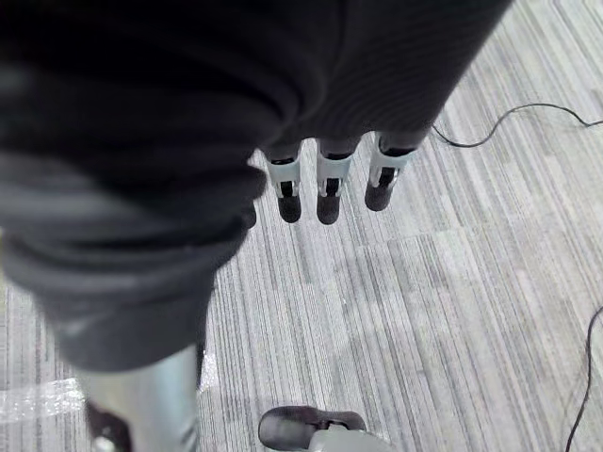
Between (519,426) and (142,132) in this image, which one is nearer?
(142,132)

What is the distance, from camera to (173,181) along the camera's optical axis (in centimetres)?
6.2

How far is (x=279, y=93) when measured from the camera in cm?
6.0

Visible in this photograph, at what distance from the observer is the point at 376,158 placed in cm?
16.1

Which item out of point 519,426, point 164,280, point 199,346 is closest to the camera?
point 164,280

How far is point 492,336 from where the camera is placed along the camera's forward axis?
2.026 ft

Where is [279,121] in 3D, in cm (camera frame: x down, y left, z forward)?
(-2.6, 0.2, 6.6)

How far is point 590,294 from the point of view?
2.136 ft

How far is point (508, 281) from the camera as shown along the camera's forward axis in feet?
2.15

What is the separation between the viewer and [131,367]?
12.4 cm

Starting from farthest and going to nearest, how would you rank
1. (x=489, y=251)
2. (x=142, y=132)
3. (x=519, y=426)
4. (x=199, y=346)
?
(x=489, y=251), (x=519, y=426), (x=199, y=346), (x=142, y=132)

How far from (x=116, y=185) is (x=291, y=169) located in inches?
4.25

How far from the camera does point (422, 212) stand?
27.88 inches

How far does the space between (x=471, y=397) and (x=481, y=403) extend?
0.83 inches

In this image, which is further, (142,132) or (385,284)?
(385,284)

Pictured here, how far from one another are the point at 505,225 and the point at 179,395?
31.38 inches

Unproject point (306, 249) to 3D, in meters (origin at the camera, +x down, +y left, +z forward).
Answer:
(0.020, -0.044, 0.670)

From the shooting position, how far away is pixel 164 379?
5.43 inches

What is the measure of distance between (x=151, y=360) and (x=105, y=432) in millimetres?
57

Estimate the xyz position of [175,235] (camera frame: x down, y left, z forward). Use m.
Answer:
(-0.001, 0.027, 0.073)

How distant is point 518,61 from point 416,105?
112.1 centimetres

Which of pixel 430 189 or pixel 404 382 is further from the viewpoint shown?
pixel 430 189
